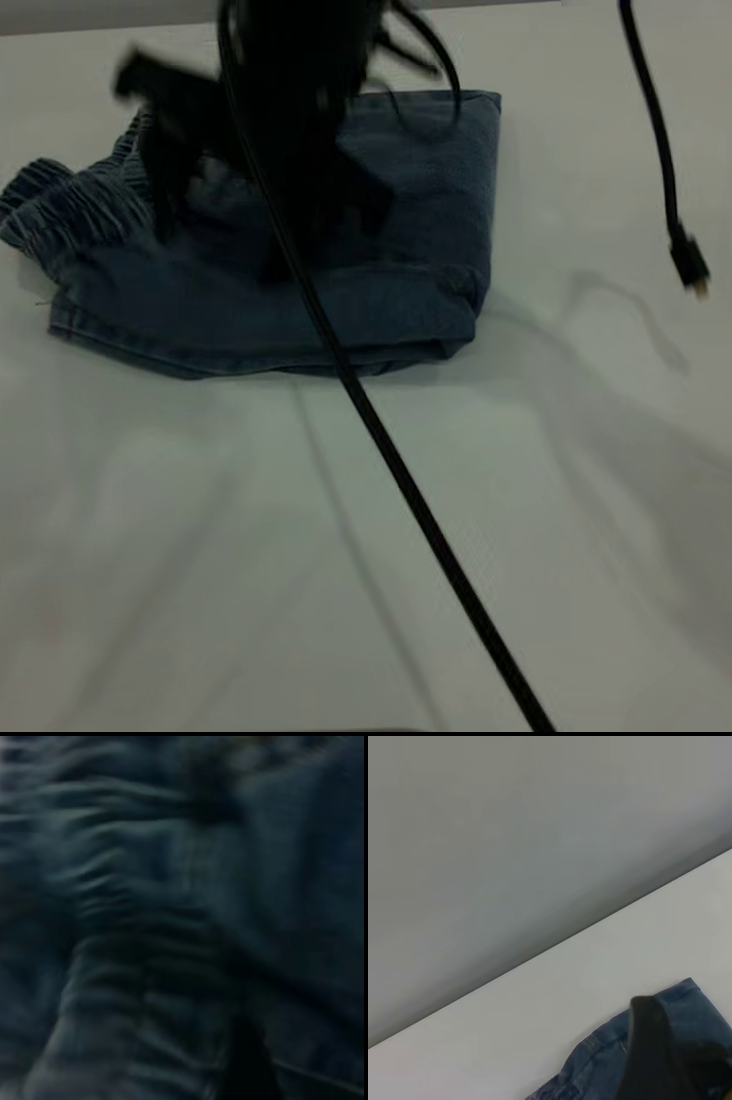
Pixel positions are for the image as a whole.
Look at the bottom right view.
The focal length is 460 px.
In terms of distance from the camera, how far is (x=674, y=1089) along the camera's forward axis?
0.083 m

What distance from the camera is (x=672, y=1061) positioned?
93 millimetres

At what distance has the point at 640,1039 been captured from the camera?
10.1 cm

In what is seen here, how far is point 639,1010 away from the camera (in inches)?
4.62

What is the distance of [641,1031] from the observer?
0.105 meters
